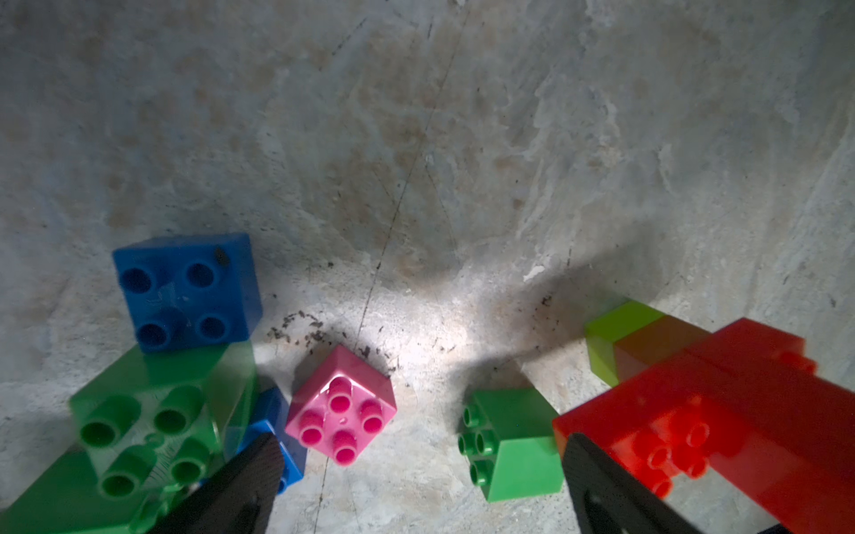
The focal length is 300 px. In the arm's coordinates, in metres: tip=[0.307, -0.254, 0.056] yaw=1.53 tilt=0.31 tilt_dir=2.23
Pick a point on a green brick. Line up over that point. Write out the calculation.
Green brick: pixel (510, 444)
Where the gripper would land: (396, 355)
Error right in the picture ≈ 0.044 m
Error up in the picture ≈ -0.029 m
Picture right, in the arm's axes = (cos(yaw), sin(yaw)) = (cos(1.53), sin(1.53)) = (0.041, 0.999)
Picture up, in the arm's axes = (-sin(yaw), cos(yaw)) = (-0.999, 0.041)
Move = error right × picture right + error up × picture up = 0.044 × (0.041, 0.999) + (-0.029) × (-0.999, 0.041) = (0.031, 0.043) m
Goal = tip + move = (0.307, -0.254) + (0.031, 0.043) = (0.338, -0.211) m
Length of the move = √(0.031² + 0.043²) = 0.053 m
Lined up before moving (within 0.02 m)? 0.053 ≥ 0.02, so no
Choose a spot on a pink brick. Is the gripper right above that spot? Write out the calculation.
Pink brick: pixel (341, 409)
Where the gripper would land: (396, 355)
Error right in the picture ≈ -0.026 m
Error up in the picture ≈ -0.007 m
Picture right, in the arm's axes = (cos(yaw), sin(yaw)) = (cos(1.53), sin(1.53)) = (0.041, 0.999)
Picture up, in the arm's axes = (-sin(yaw), cos(yaw)) = (-0.999, 0.041)
Move = error right × picture right + error up × picture up = -0.026 × (0.041, 0.999) + (-0.007) × (-0.999, 0.041) = (0.006, -0.026) m
Goal = tip + move = (0.307, -0.254) + (0.006, -0.026) = (0.313, -0.280) m
Length of the move = √(0.006² + (-0.026)²) = 0.027 m
Lined up (within 0.02 m)? 0.027 ≥ 0.02, so no
